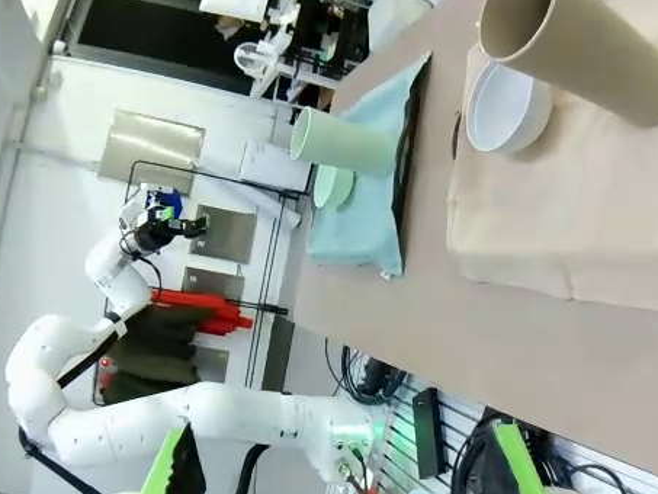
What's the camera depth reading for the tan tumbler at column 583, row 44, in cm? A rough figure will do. 30 centimetres
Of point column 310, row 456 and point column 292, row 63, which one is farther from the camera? Point column 292, row 63
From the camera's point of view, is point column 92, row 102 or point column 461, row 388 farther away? Point column 92, row 102
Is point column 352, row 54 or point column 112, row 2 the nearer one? Point column 352, row 54
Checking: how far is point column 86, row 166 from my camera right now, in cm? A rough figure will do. 391 centimetres
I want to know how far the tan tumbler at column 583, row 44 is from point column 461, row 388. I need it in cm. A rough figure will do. 40 centimetres
